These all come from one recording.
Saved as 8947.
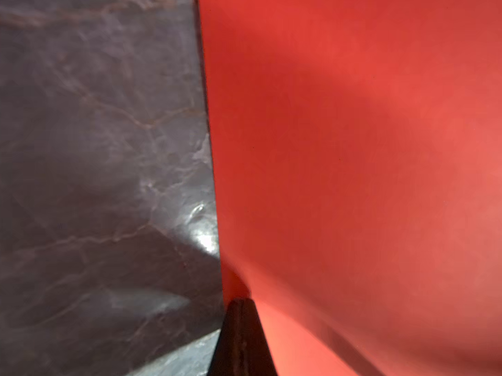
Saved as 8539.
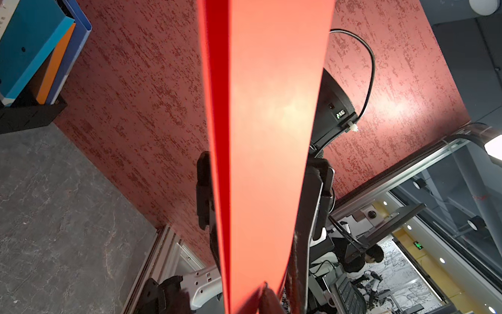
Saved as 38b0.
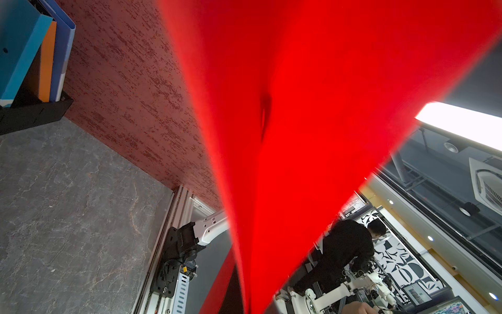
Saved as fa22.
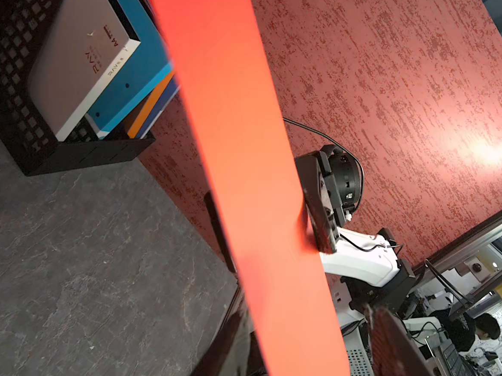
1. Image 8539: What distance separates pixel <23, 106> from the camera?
about 0.502 m
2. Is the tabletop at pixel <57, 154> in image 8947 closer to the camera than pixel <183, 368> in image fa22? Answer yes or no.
yes
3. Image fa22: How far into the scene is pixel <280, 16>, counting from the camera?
about 0.706 m
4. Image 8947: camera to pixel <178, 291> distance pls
about 0.081 m
